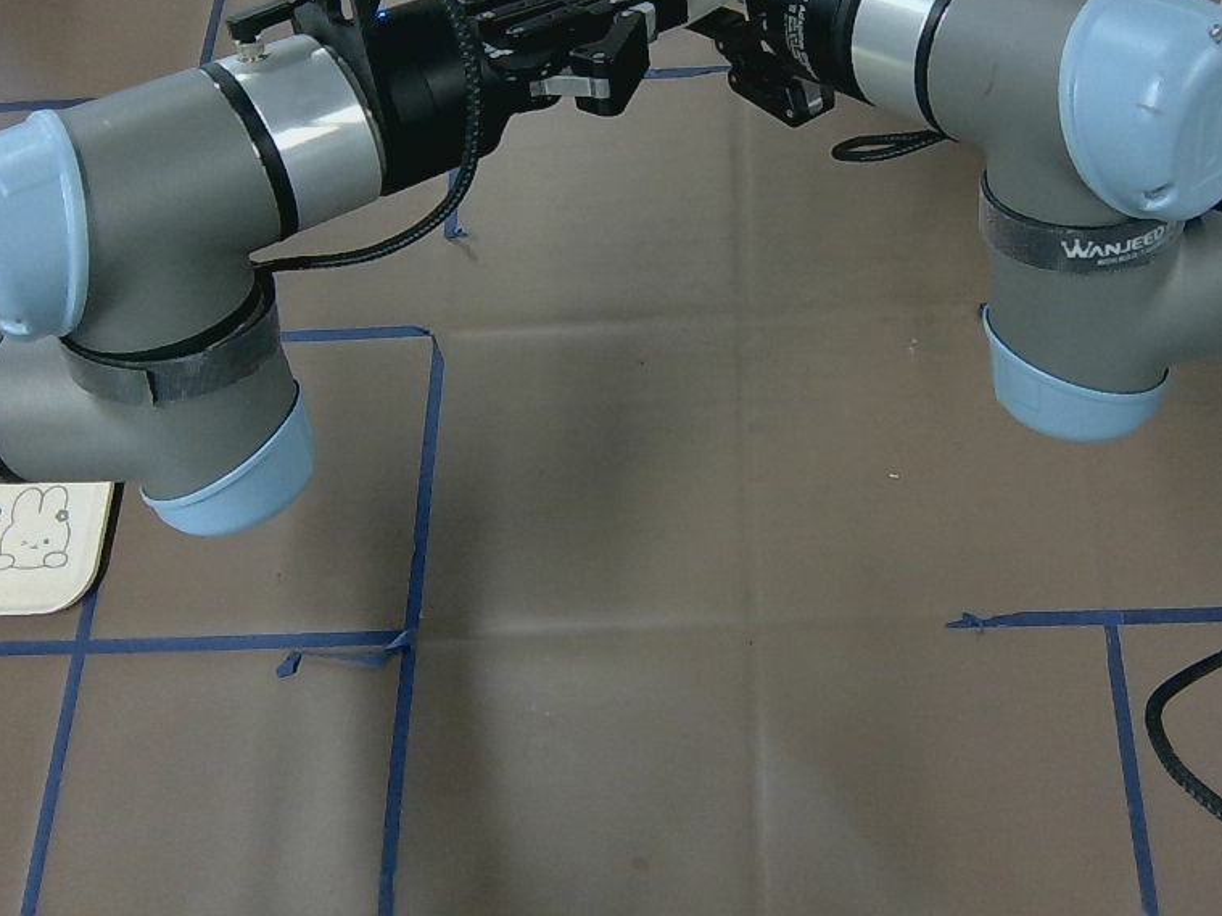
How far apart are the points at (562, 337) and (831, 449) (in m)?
0.230
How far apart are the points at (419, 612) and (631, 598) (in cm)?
15.3
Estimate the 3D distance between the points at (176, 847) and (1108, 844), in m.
0.610
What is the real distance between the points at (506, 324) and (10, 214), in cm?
51.6
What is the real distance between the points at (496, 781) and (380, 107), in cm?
49.0
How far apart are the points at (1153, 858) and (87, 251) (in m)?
0.693
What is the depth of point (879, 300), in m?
0.890
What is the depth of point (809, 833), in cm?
72.5
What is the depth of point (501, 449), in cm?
85.3
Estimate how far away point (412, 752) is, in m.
0.766
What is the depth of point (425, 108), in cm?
46.6
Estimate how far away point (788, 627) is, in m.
0.785
